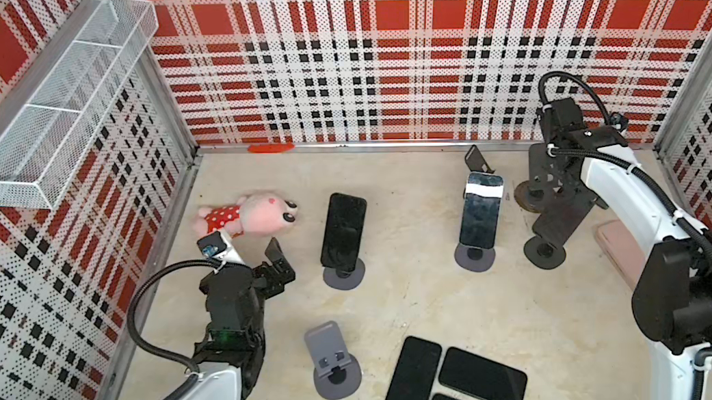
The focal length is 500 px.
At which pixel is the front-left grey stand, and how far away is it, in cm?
(337, 376), 87.4 cm
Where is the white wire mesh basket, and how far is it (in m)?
(31, 164), 0.693 m
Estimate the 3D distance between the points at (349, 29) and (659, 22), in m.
0.63
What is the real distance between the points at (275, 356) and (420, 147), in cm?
63.5
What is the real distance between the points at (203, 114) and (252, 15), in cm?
31.5
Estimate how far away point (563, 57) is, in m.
1.10
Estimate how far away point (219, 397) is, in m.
0.59
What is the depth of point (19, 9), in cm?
74.0
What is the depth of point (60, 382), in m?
0.82
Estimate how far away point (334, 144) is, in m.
1.28
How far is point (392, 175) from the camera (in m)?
1.20
